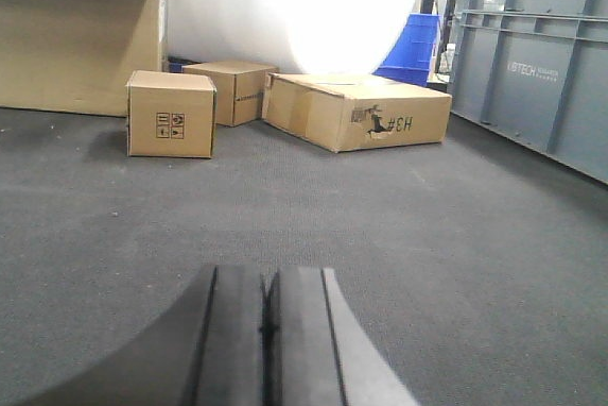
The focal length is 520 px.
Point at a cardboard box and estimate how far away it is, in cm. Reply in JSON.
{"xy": [343, 113], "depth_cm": 80.6}
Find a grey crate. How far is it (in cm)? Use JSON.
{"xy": [528, 80], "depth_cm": 92.9}
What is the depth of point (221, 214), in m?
0.56
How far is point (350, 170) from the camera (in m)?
0.74
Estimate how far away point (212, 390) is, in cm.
7.8
